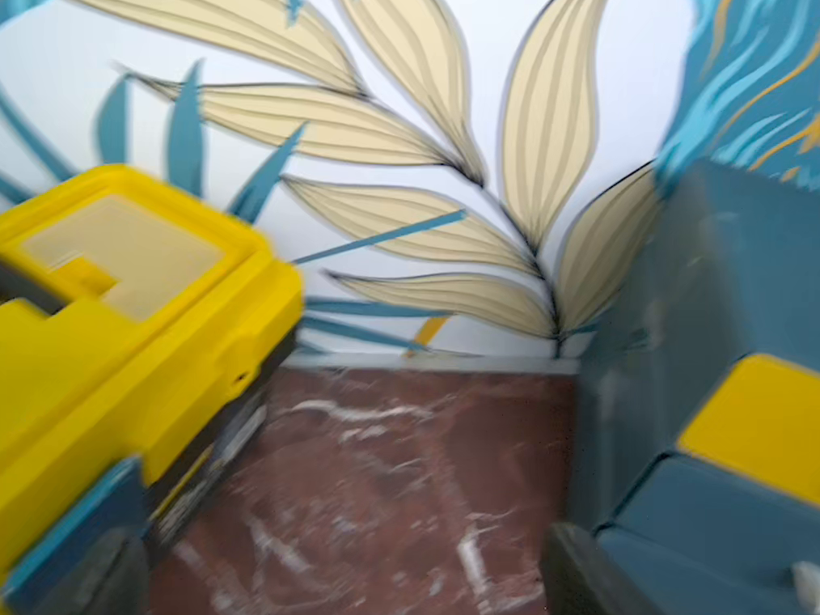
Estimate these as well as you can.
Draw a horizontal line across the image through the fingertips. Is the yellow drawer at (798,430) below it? No.
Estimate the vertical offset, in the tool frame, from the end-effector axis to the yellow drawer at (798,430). 0.102 meters down.
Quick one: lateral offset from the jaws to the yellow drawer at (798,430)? 0.216 meters right.
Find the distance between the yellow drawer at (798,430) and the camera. 0.256 meters.
